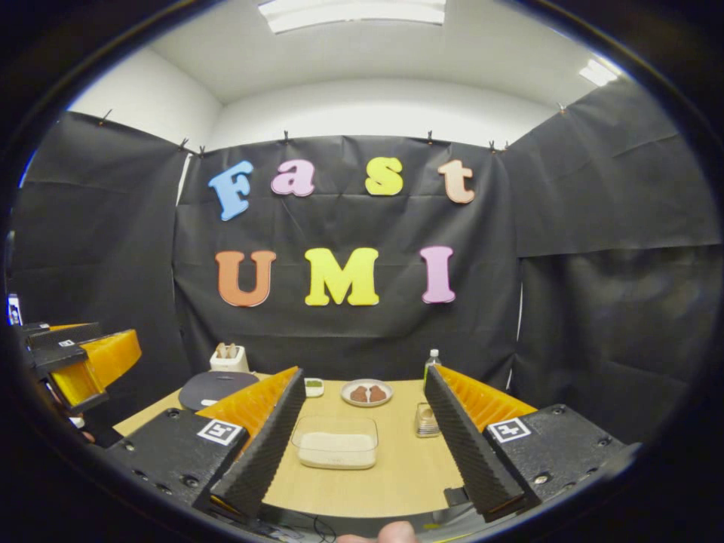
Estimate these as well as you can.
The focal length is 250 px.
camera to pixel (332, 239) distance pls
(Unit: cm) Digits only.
118.0
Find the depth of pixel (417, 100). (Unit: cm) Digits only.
147.0
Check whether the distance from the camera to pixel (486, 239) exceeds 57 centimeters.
Yes
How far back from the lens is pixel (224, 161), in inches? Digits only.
40.0
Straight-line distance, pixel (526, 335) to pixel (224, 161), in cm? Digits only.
190.4
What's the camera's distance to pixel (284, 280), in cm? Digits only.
112.5
